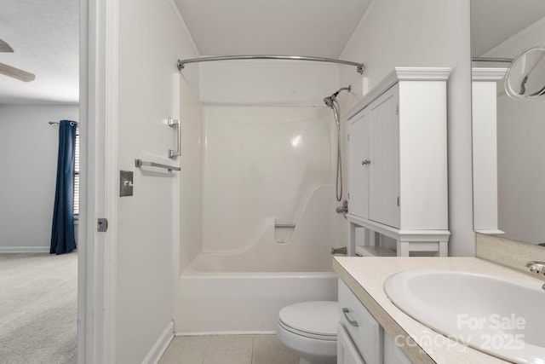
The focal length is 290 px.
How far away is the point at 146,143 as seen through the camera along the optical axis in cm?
160

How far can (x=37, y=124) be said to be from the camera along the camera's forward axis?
4.61 meters

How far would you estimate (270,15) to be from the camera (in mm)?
2150

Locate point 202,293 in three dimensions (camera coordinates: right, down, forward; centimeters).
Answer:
(-50, 80, 205)

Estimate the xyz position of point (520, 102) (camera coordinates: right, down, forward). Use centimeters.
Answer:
(77, -24, 88)

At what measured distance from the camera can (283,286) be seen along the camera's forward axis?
81.5 inches

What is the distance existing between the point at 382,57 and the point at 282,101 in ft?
4.34

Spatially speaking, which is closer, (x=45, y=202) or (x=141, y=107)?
(x=141, y=107)

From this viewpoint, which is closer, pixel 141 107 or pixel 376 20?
pixel 141 107

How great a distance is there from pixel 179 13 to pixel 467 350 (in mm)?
2467

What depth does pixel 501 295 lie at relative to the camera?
0.74 m

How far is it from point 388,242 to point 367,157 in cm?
57

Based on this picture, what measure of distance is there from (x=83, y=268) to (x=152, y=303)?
63 centimetres

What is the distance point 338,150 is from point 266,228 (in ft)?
3.43

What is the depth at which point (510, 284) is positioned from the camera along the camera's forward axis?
727 millimetres

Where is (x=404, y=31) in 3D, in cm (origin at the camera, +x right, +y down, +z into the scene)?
(72, -83, 157)

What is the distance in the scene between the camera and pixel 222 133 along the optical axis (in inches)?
119

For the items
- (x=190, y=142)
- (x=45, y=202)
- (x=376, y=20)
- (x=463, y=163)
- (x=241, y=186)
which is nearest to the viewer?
(x=463, y=163)

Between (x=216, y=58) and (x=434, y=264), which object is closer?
(x=434, y=264)

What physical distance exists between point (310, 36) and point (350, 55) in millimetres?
393

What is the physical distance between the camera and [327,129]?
3088 mm

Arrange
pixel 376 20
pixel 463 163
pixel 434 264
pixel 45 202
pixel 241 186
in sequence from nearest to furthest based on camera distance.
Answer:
1. pixel 434 264
2. pixel 463 163
3. pixel 376 20
4. pixel 241 186
5. pixel 45 202

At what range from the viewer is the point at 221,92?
2.98 meters
